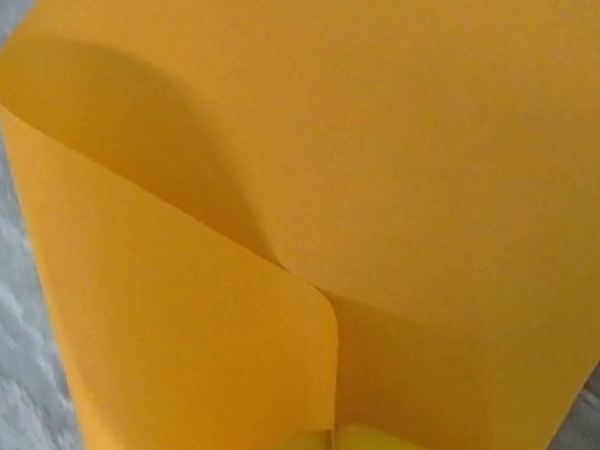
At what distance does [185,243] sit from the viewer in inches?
4.05

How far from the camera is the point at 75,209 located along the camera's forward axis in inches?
4.36

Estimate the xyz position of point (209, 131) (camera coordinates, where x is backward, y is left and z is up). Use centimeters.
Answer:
(-10.1, 1.3, 1.4)

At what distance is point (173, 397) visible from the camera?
103 mm

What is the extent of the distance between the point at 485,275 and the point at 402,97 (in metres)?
0.026

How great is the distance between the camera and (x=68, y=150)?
0.111 m

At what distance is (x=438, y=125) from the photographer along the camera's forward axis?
87 mm

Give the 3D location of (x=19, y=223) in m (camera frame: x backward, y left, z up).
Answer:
(-0.119, 0.049, 0.000)

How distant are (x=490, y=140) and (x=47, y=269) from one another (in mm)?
76

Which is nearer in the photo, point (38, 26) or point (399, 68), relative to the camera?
point (399, 68)

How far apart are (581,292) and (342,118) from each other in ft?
0.126

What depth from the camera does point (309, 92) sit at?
0.308ft

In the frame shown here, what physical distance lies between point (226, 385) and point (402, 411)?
0.086 ft

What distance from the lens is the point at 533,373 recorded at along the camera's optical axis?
85 millimetres

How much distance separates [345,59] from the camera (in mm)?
92

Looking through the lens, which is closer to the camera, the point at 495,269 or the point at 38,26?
the point at 495,269

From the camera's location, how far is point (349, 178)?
0.092 meters

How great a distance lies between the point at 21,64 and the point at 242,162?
45mm

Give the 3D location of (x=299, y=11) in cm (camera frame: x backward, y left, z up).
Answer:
(-9.4, 0.0, 3.0)

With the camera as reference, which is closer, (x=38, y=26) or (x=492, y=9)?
(x=492, y=9)
